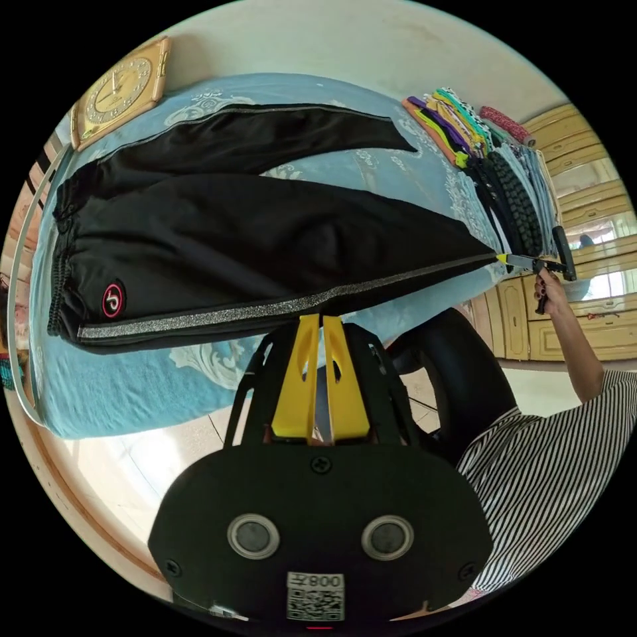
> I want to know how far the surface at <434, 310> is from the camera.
Depth: 27.9 centimetres.
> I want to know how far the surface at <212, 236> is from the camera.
Depth: 18.3 centimetres.
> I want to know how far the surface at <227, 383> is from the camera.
Depth: 18.1 centimetres.
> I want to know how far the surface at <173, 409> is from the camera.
Depth: 16.4 centimetres.
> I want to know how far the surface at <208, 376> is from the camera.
Depth: 17.5 centimetres.
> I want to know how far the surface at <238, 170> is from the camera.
Depth: 18.9 centimetres.
